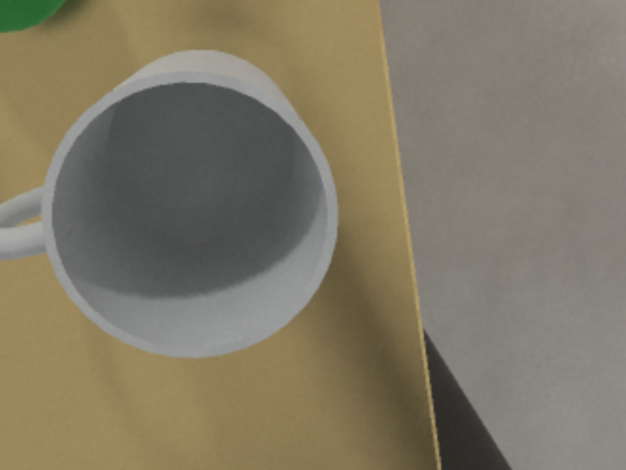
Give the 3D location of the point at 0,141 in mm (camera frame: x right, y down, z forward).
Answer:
(-131, -39, 316)

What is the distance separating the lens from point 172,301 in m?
0.264

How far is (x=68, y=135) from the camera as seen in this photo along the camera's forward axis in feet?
0.686

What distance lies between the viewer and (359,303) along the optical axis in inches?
13.93

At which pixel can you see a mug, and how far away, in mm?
(182, 208), 329 mm

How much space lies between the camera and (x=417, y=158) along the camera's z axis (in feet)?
3.790

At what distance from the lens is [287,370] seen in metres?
0.359

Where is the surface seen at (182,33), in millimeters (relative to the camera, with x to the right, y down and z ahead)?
(-53, -82, 313)

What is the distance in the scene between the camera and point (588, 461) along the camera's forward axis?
132.7 centimetres

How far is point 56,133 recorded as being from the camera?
0.318m

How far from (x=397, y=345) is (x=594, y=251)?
0.941 meters

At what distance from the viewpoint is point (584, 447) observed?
1319mm
